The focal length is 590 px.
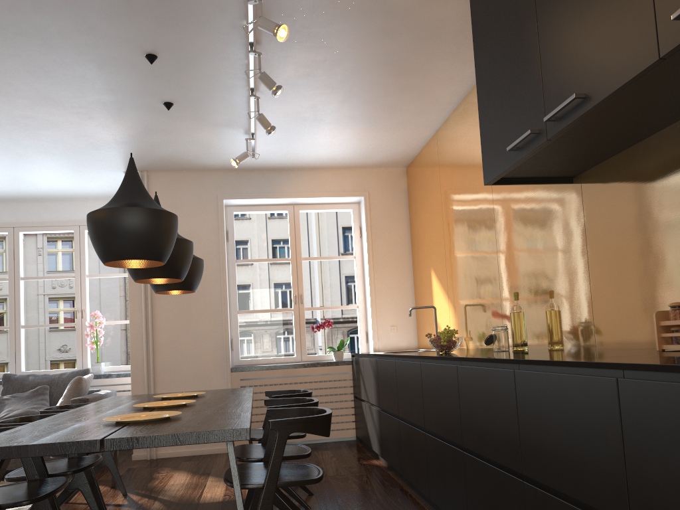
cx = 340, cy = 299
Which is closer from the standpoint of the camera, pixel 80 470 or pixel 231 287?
pixel 80 470

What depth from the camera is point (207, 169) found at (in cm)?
585

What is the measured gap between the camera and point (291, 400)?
3.60 meters

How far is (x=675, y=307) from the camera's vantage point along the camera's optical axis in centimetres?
210

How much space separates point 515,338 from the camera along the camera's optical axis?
11.2 ft

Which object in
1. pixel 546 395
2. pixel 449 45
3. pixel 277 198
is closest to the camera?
pixel 546 395

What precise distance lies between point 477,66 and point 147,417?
2387 millimetres

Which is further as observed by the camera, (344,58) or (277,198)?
(277,198)

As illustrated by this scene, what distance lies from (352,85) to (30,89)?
2169mm

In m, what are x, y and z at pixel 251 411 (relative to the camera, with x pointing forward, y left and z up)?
(2.88, 0.43, -0.55)

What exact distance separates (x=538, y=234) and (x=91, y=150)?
385cm

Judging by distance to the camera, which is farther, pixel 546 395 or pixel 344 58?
pixel 344 58

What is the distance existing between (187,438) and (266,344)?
2137 inches

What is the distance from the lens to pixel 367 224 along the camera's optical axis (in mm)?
6057

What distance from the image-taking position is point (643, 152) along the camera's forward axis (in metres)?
2.46

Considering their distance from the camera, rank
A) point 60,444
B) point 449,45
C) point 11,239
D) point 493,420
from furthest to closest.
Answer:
point 11,239 > point 449,45 > point 493,420 > point 60,444

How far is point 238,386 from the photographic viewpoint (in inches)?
226

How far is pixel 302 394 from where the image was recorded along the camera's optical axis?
154 inches

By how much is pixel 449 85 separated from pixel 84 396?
13.1 ft

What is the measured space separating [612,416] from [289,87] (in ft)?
10.8

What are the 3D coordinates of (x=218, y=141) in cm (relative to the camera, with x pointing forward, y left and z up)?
(507, 105, 137)

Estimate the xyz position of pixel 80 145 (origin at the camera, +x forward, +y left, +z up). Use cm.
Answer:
(500, 221, 130)

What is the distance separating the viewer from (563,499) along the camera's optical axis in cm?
189
